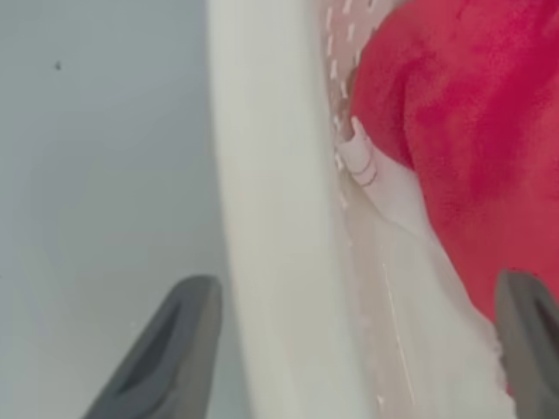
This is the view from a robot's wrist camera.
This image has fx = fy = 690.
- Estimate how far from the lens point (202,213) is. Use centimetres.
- It's about 21.7 cm away.
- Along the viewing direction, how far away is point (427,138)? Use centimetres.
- Approximately 20.0 cm.
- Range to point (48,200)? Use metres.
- It's about 0.220 m away.
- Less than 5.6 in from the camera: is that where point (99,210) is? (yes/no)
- no
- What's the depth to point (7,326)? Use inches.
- Depth: 8.6 in.
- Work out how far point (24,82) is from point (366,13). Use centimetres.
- Around 10.9 cm.
